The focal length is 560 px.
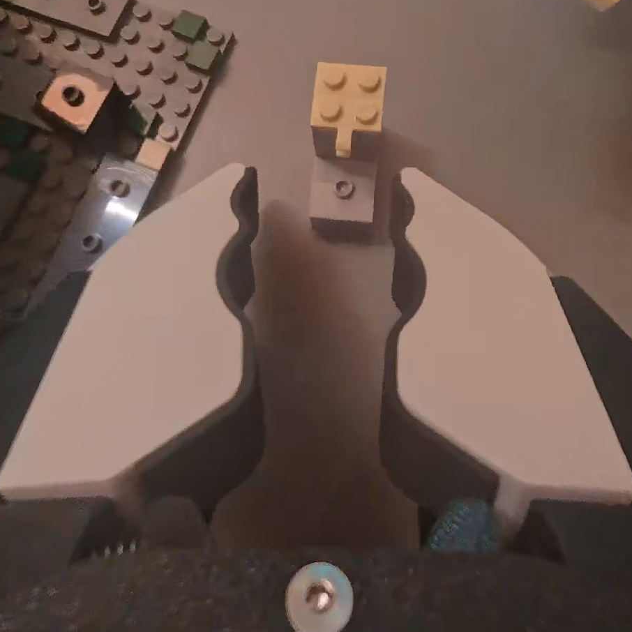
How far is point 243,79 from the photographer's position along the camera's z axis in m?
0.156

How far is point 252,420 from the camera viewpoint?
7.7 cm

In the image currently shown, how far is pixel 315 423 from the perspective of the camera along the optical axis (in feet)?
0.484

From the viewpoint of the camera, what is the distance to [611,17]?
0.150 m

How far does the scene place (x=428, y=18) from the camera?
0.505ft

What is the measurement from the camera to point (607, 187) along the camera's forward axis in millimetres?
147

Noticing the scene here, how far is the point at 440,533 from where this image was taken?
2.46 inches

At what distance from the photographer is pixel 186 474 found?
0.236 feet
